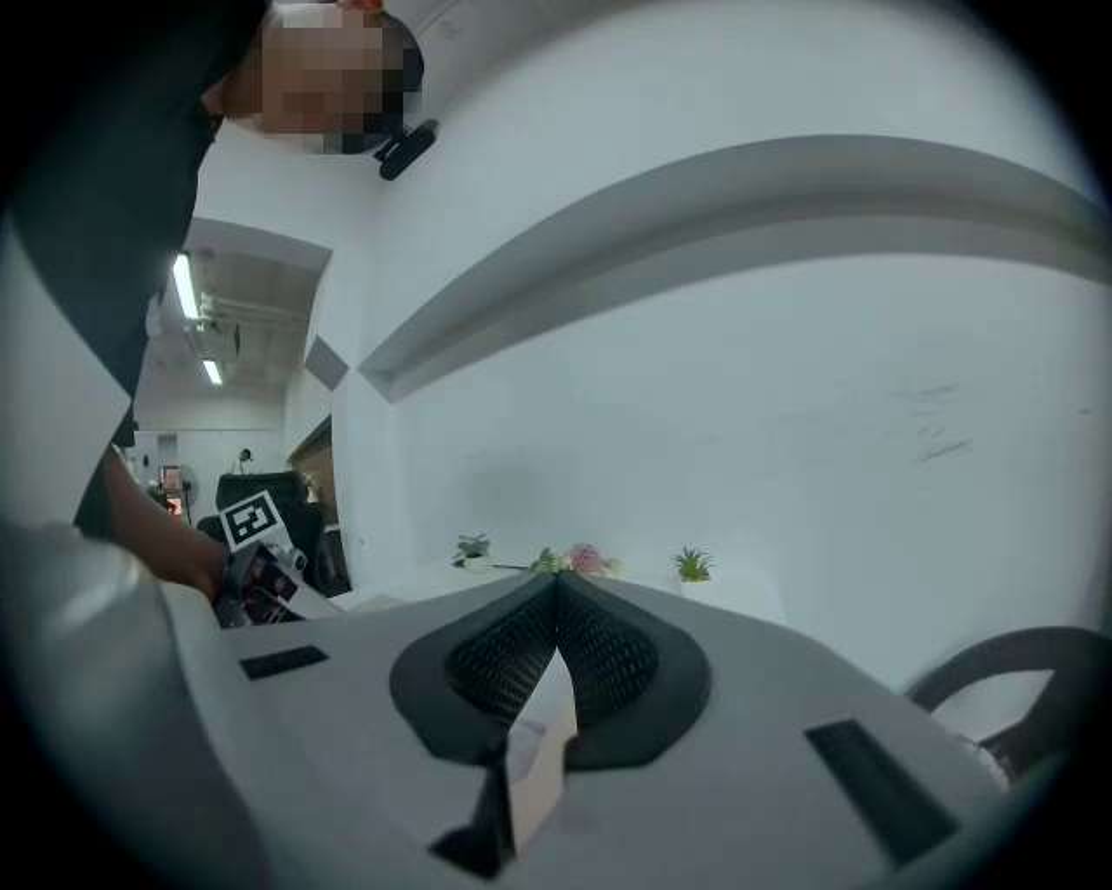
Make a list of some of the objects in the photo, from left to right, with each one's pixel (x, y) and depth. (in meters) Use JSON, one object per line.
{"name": "green potted plant", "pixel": [473, 551], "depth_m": 0.600}
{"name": "pink flower", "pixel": [584, 558], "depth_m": 0.456}
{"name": "green potted plant", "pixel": [694, 567], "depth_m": 0.388}

